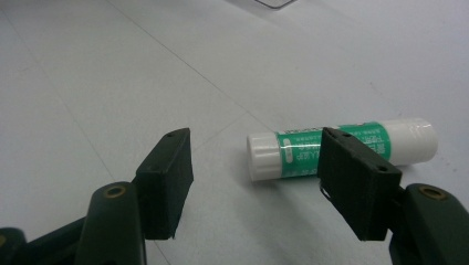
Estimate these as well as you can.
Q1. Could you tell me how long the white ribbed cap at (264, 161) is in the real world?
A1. Best guess, 2.4 centimeters.

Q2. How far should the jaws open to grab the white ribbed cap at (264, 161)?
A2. My estimate is 1.7 centimeters.

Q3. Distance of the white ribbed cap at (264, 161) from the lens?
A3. That's 12.1 centimeters.

